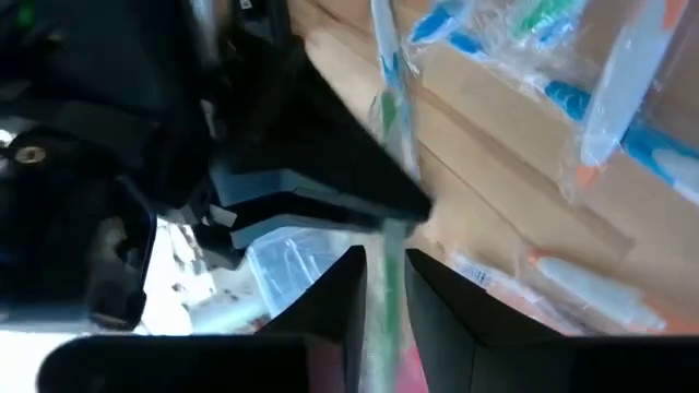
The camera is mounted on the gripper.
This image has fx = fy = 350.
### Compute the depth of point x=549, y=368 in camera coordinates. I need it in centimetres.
4.0 centimetres

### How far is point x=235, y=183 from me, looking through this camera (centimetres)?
11.3 centimetres

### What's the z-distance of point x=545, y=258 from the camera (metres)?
0.189 metres

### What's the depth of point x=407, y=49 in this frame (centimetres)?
24.2 centimetres

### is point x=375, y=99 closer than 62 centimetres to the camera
yep

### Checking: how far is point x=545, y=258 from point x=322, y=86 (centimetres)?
14.8 centimetres

